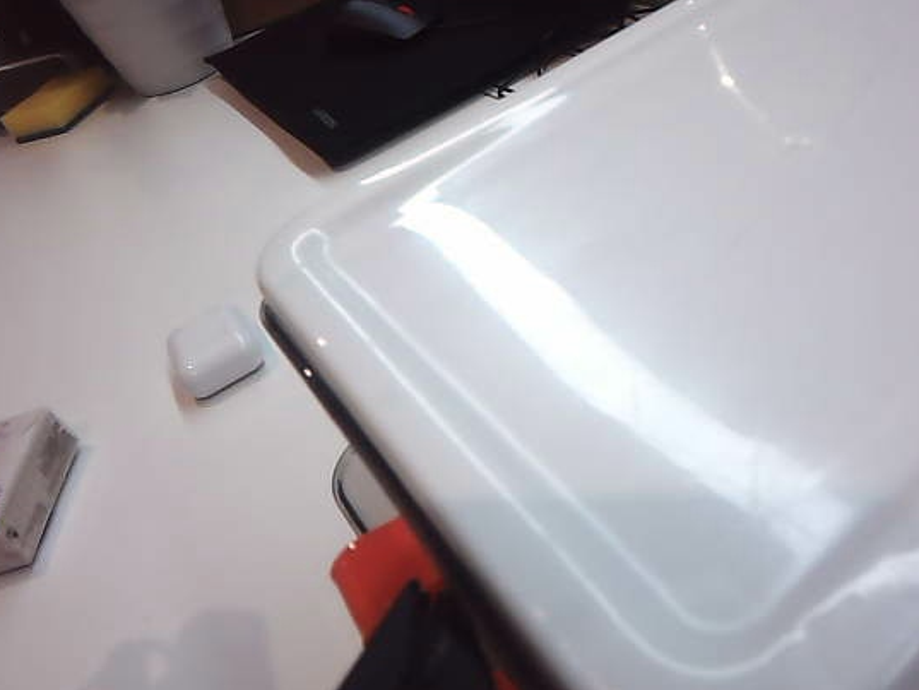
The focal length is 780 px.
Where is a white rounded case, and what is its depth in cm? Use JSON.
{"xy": [216, 353], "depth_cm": 38.5}
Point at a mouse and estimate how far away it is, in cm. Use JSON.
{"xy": [379, 17], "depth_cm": 65.7}
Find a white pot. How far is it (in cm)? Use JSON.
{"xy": [141, 9], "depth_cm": 77.3}
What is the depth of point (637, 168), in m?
0.153
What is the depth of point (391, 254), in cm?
14.7
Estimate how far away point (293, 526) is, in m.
0.310
